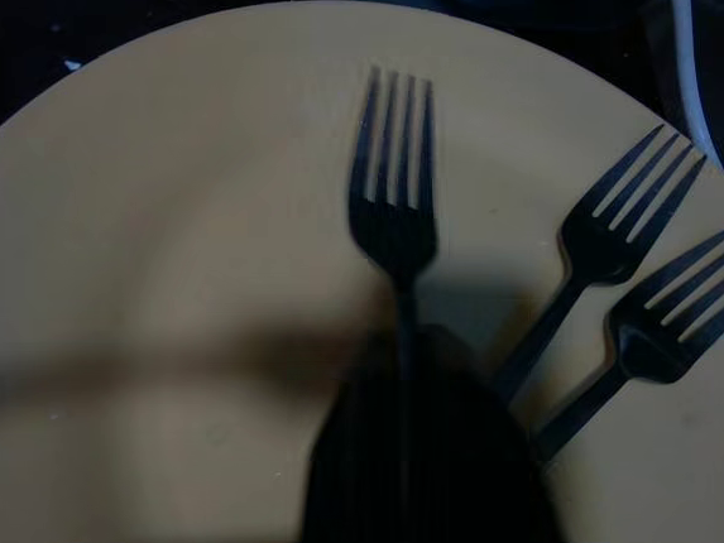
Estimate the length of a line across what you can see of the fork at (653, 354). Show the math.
Real size ≈ 2.2 cm
Opposite edges: (610, 311), (678, 379)
Size in pixels = √((678 − 610)² + (379 − 311)²) = 96 px
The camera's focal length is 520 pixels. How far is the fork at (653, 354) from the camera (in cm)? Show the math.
Depth = focal length × real size ÷ size in pixels = 520 × 2.2 ÷ 96 = 11.9 cm
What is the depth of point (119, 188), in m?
0.102
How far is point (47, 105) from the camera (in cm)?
9.6
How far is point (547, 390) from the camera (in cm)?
11.2
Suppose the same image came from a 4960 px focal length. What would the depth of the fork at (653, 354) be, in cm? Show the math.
Depth = focal length × real size ÷ size in pixels = 4960 × 2.2 ÷ 96 = 113.7 cm
